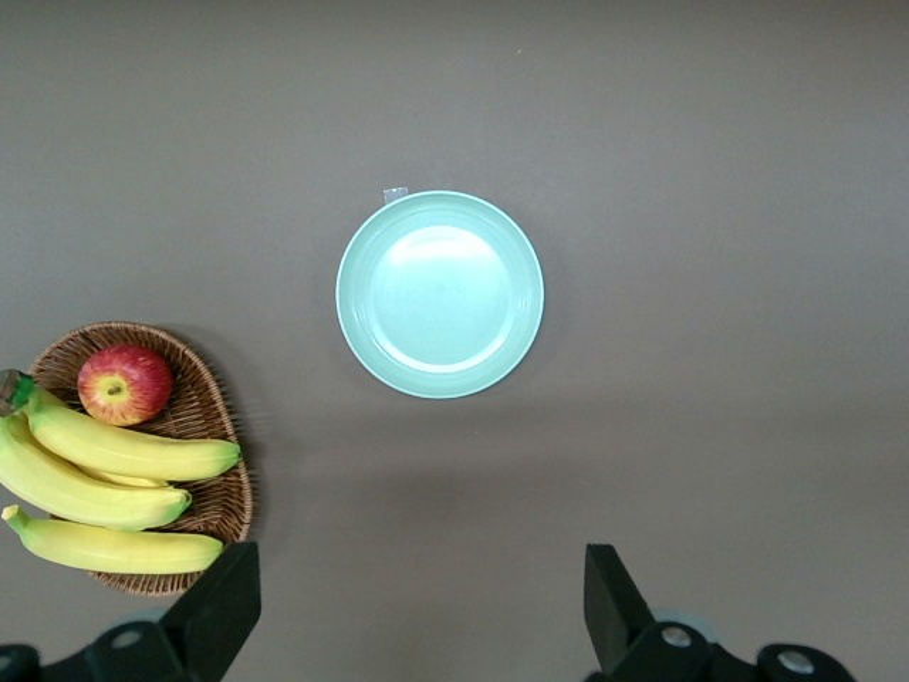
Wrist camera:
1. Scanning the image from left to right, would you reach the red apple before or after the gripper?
before
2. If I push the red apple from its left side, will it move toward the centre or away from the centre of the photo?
toward the centre
